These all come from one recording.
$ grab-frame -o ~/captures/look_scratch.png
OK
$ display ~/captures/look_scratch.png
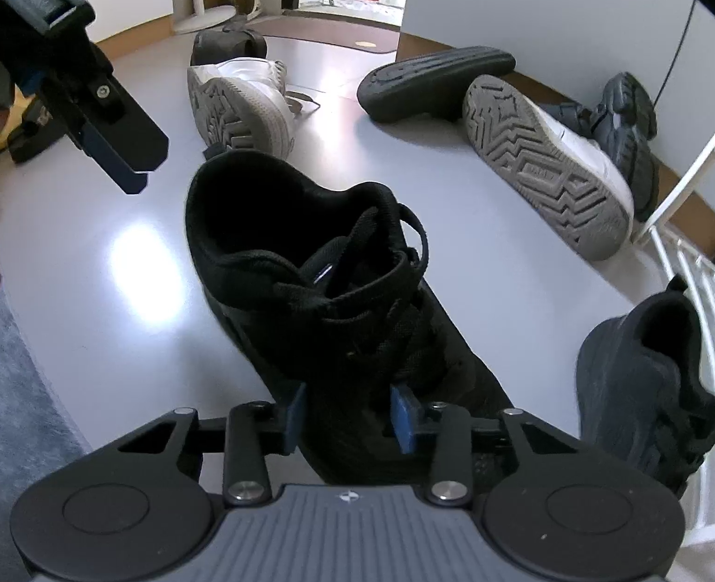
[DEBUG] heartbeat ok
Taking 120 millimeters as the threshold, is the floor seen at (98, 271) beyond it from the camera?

Yep.

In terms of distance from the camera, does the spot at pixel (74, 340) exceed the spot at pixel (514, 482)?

Yep.

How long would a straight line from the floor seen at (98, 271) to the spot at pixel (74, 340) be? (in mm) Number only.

73

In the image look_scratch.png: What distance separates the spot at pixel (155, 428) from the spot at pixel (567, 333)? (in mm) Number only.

316

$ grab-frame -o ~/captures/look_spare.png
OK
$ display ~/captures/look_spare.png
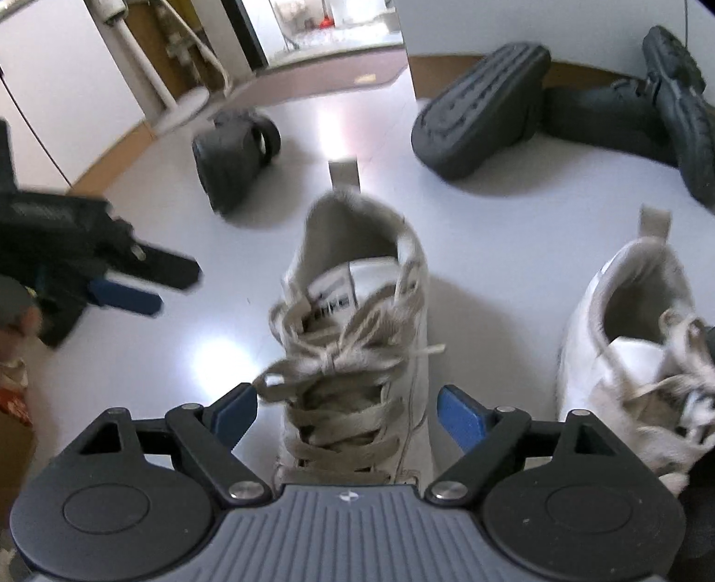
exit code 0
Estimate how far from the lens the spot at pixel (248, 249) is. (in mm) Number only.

393

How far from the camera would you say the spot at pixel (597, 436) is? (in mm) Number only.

66

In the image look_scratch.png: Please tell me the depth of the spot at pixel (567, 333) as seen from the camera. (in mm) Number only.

273

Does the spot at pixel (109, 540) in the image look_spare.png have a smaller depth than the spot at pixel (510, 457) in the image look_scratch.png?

Yep.

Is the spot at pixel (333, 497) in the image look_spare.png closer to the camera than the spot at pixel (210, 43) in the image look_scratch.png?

Yep.

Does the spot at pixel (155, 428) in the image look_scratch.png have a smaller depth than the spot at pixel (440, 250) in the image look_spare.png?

Yep.

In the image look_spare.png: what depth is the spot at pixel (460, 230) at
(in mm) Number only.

328

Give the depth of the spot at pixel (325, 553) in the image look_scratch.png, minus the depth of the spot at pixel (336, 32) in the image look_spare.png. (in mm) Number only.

-1568

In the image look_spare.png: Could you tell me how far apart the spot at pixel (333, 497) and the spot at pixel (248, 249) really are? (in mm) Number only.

372

